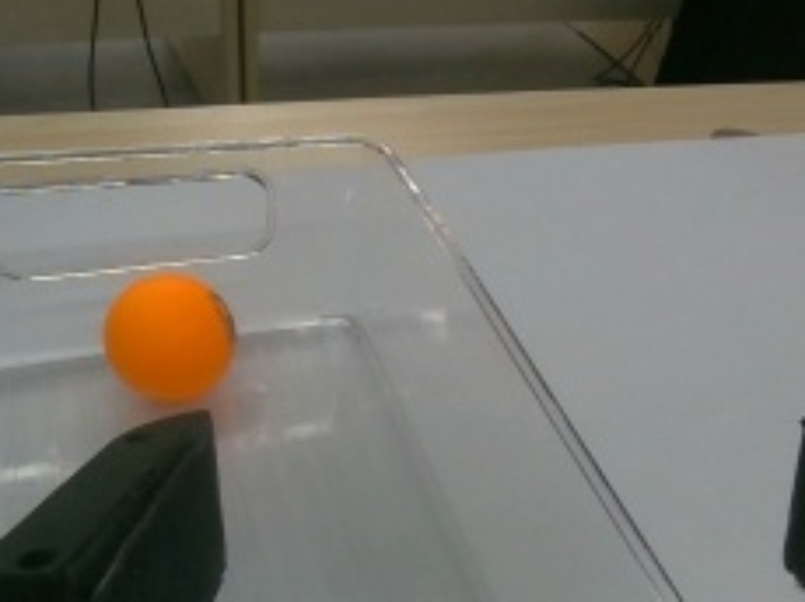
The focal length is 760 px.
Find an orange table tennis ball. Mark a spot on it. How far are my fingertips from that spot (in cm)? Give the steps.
Where the fingertips would meet: pixel (495, 456), depth ~ 11.4 cm
Orange table tennis ball: pixel (169, 323), depth ~ 22.9 cm
Ahead = object depth - fingertip depth = 22.9 - 11.4 = 11.5 cm
Right of the fingertips ~ -8.8 cm
Down from the fingertips ~ -3.2 cm
Total distance = sqrt(ahead**2 + right**2 + down**2) = sqrt(11.5**2 + (-8.8)**2 + (-3.2)**2) = 14.8 cm
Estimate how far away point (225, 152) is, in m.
0.223
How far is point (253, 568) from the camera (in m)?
0.223
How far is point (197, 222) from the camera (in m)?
0.321
